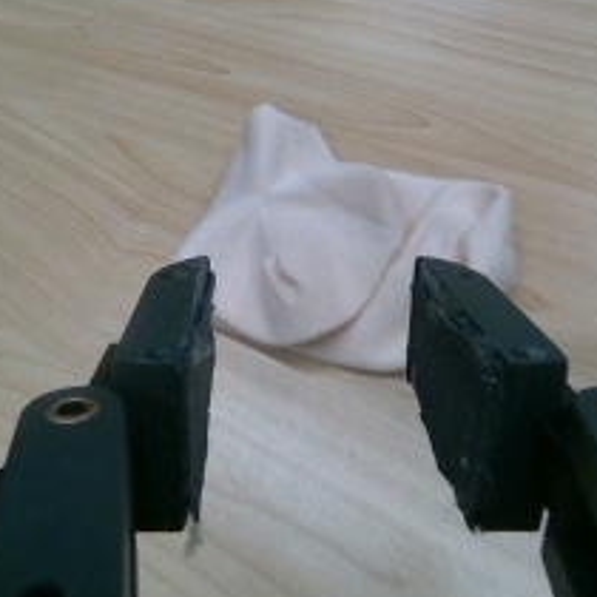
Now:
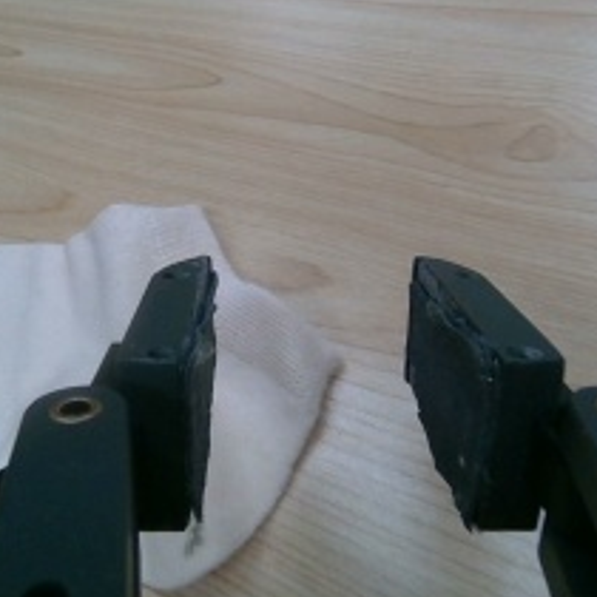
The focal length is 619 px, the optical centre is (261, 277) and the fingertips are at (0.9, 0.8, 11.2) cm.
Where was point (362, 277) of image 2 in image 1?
[578, 305]
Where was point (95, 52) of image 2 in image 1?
[301, 81]
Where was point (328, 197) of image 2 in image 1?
[540, 236]
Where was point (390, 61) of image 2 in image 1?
[586, 127]
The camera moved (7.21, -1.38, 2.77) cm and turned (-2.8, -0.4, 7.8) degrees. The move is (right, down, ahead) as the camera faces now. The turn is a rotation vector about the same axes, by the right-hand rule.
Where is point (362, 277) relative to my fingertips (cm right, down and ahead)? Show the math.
In image 1: (578, 305)
Lens distortion: small
Without the rotation = (578, 305) rotated by (2.8, 0.4, -7.8) degrees = (582, 231)
Disparity in x = 582 - 362 = 220 px
Pixels from centre = 582 - 261 = 321 px
Depth = (focal length · move right - pixels from centre · move ahead) / disparity = (619 · 7.21 - 321 · 2.77) / 220 = (4462.99 - 889.17) / 220 = 3573.82 / 220 = 16.2 cm
Right of the camera = (x - centre x) · depth / focal length = (362 - 261) · 16.2 / 619 = 2.6 cm
Down from the camera = (y - centre y) · depth / focal length = (277 - 277) · 16.2 / 619 = 0.0 cm
Offset = (right, down, depth) - fingertips = (2.6, 0.0, 16.2) - (0.9, 0.8, 11.2) = (1.7, -0.8, 5.0) cm
Would the fingertips close on that exact spot? no
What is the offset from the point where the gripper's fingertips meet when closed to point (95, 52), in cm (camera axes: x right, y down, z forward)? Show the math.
In image 1: (301, 81)
Lens distortion: small
Without the rotation = (301, 81) rotated by (2.8, 0.4, -7.8) degrees = (277, 43)
Disparity in x = 277 - 95 = 182 px
Pixels from centre = 277 - 261 = 16 px
Depth = (focal length · move right - pixels from centre · move ahead) / disparity = (619 · 7.21 - 16 · 2.77) / 182 = (4462.99 - 44.32) / 182 = 4418.67 / 182 = 24.3 cm
Right of the camera = (x - centre x) · depth / focal length = (95 - 261) · 24.3 / 619 = -6.5 cm
Down from the camera = (y - centre y) · depth / focal length = (52 - 277) · 24.3 / 619 = -8.8 cm
Offset = (right, down, depth) - fingertips = (-6.5, -8.8, 24.3) - (0.9, 0.8, 11.2) = (-7.4, -9.6, 13.1) cm
Would the fingertips close on that exact spot? no
